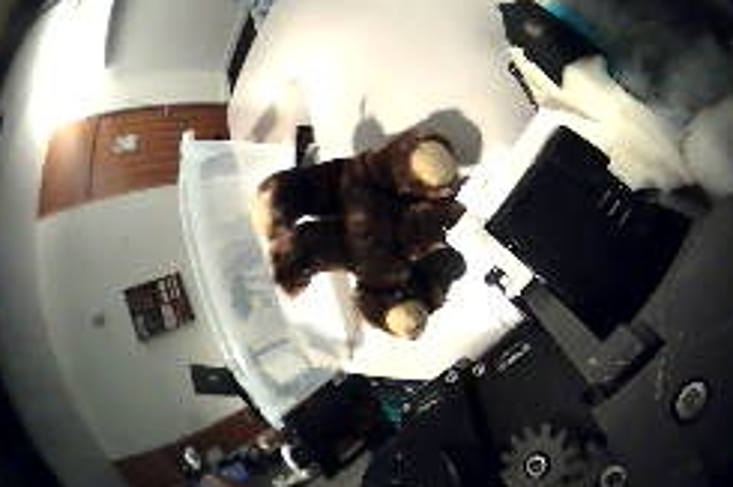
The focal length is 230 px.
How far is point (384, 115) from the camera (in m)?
0.236
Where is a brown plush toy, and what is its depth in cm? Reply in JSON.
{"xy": [369, 213], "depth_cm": 18.0}
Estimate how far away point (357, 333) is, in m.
0.351
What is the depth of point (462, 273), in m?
0.217
